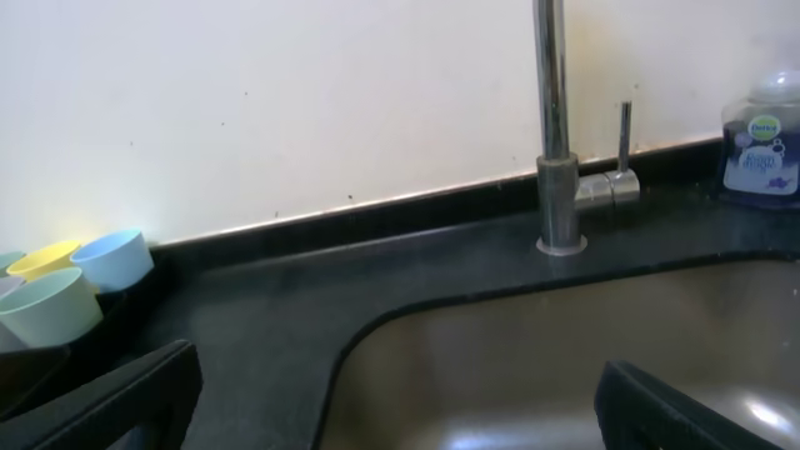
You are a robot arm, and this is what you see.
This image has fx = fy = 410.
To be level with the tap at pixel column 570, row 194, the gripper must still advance 279 millimetres.
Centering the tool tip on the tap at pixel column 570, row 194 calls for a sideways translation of 153 millimetres right.
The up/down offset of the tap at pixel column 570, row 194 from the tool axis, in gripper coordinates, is 73 millimetres down.
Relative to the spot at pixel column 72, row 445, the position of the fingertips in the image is higher.
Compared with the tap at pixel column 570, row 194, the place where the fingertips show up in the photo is lower.
